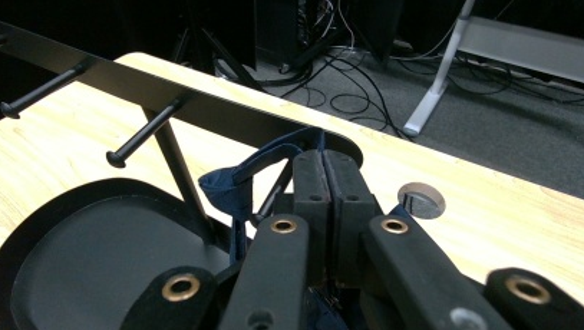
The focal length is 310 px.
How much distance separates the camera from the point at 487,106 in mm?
1474

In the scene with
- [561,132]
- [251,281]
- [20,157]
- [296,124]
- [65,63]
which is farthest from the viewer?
[561,132]

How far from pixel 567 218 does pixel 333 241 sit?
0.36 metres

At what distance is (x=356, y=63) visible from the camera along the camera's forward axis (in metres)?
1.75

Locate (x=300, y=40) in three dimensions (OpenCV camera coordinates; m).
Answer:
(0.044, -0.629, 1.579)

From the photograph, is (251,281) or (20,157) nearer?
(251,281)

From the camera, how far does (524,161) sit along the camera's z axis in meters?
1.24

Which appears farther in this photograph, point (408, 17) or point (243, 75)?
point (408, 17)

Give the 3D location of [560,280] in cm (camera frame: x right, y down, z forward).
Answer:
(23.7, 10.2, 27.1)

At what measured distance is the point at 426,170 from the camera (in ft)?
1.19

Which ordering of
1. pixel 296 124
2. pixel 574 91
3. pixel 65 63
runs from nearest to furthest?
pixel 296 124, pixel 65 63, pixel 574 91

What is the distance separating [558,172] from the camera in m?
1.19

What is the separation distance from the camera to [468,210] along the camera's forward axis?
0.32 metres

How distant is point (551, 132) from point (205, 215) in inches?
64.30

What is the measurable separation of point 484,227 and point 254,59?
1.47 meters

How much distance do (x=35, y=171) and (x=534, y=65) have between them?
1.64 metres

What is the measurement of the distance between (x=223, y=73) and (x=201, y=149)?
4.143 ft

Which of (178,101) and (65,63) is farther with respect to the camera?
(65,63)

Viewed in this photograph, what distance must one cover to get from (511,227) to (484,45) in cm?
129.5

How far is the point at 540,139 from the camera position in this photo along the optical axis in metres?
1.32

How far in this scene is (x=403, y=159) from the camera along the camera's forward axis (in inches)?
14.72

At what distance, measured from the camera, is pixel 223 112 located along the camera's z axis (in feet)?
0.46

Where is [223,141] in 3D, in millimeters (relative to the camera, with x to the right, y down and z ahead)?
(-88, -30, 403)
